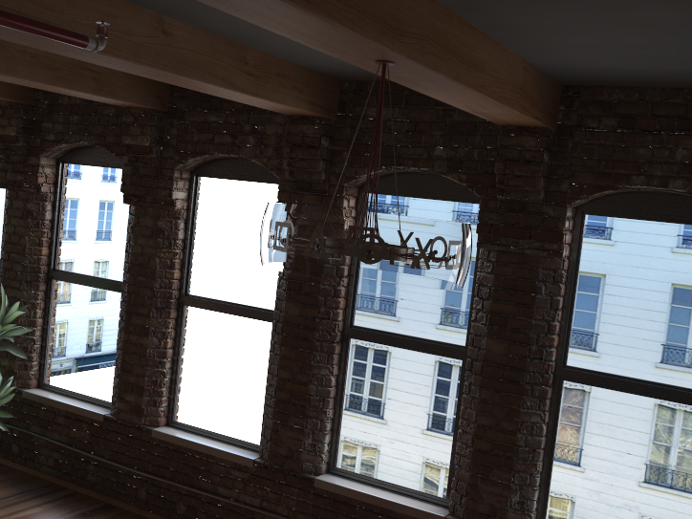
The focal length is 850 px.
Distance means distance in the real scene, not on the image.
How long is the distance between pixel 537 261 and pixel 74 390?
13.7 feet

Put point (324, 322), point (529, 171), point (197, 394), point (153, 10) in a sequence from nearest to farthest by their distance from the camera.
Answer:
point (153, 10) < point (529, 171) < point (324, 322) < point (197, 394)

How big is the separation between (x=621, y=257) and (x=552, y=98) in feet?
3.36

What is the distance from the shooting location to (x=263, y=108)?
5.38 metres

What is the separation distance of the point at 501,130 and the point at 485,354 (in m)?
1.36

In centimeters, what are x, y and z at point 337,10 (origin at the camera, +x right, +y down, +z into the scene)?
(-3, -78, 263)

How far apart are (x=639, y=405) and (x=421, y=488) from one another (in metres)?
1.52

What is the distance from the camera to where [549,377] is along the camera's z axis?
5128 mm

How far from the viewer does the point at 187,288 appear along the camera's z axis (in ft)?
21.5

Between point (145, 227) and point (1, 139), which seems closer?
point (145, 227)

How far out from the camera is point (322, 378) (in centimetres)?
583

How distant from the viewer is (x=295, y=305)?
5876mm

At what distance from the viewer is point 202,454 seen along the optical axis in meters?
6.28

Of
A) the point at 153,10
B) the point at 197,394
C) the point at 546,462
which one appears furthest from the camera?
the point at 197,394

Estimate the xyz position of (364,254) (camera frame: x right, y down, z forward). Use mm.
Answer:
(62, -16, 2853)

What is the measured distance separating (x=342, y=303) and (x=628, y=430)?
198cm

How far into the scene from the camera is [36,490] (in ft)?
22.2

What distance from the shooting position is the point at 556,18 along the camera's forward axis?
338 centimetres

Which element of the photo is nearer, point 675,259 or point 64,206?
point 675,259

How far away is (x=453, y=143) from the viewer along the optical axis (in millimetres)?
5277

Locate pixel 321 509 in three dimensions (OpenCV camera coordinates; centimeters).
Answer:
(-17, 171, 578)

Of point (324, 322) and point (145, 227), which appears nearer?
point (324, 322)

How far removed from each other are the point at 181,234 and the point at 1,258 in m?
2.01
